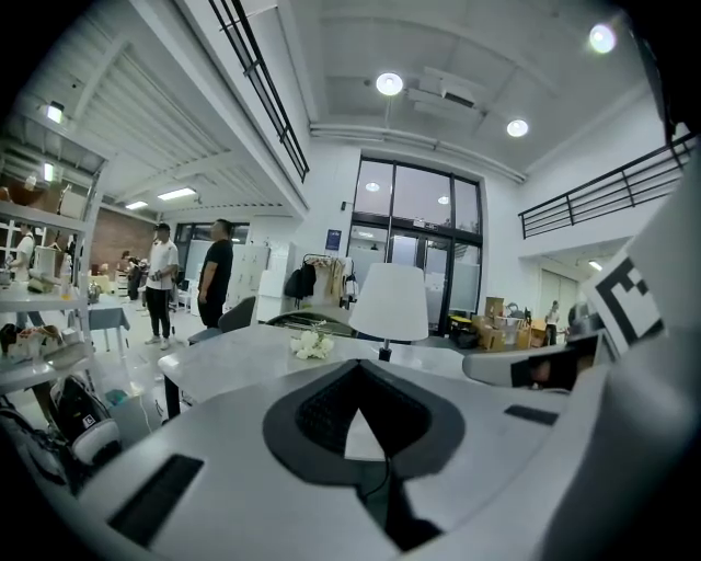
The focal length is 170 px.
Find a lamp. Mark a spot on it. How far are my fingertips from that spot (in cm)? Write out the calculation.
Where the fingertips would meet: at (364, 357), depth: about 11.0 cm
Lamp: at (390, 308), depth: about 37.8 cm
Forward = object depth - fingertip depth = 37.8 - 11.0 = 26.8 cm
Right of the fingertips: about 7.8 cm
Down from the fingertips: about 1.0 cm
Straight-line distance = sqrt(forward^2 + right^2 + down^2) = sqrt(26.8^2 + 7.8^2 + 1.0^2) = 27.9 cm
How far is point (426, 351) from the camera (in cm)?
82.9
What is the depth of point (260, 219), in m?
3.51
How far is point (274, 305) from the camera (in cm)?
300.1
